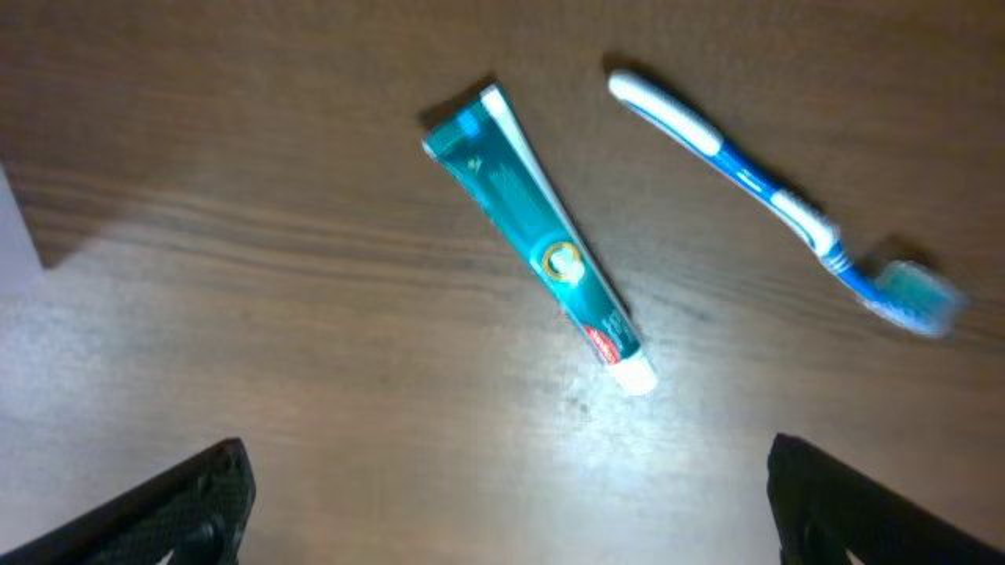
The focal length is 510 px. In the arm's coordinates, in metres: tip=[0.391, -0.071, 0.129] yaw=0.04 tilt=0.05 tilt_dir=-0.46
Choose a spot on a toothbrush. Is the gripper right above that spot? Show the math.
Toothbrush: at (913, 298)
Going straight down, the gripper lands at: (485, 222)
Gap right in the image ≈ 0.190 m
Gap up in the image ≈ -0.032 m
Image right, in the arm's axes = (cos(yaw), sin(yaw)) = (cos(0.04), sin(0.04)) = (0.999, 0.040)
Image up, in the arm's axes = (-sin(yaw), cos(yaw)) = (-0.040, 0.999)
Move = gap right × image right + gap up × image up = 0.190 × (0.999, 0.040) + (-0.032) × (-0.040, 0.999) = (0.191, -0.024) m
Target = tip + move = (0.391, -0.071) + (0.191, -0.024) = (0.582, -0.095) m
Length of the move = √(0.191² + (-0.024)²) = 0.193 m
Lined up (within 0.02 m)? 0.193 ≥ 0.02, so no
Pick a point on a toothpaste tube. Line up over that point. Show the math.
Toothpaste tube: at (476, 143)
Going straight down, the gripper lands at: (485, 222)
Gap right in the image ≈ -0.004 m
Gap up in the image ≈ 0.035 m
Image right, in the arm's axes = (cos(yaw), sin(yaw)) = (cos(0.04), sin(0.04)) = (0.999, 0.040)
Image up, in the arm's axes = (-sin(yaw), cos(yaw)) = (-0.040, 0.999)
Move = gap right × image right + gap up × image up = -0.004 × (0.999, 0.040) + 0.035 × (-0.040, 0.999) = (-0.005, 0.035) m
Target = tip + move = (0.391, -0.071) + (-0.005, 0.035) = (0.386, -0.036) m
Length of the move = √((-0.005)² + 0.035²) = 0.035 m
Lined up already (within 0.02 m)? 0.035 ≥ 0.02, so no
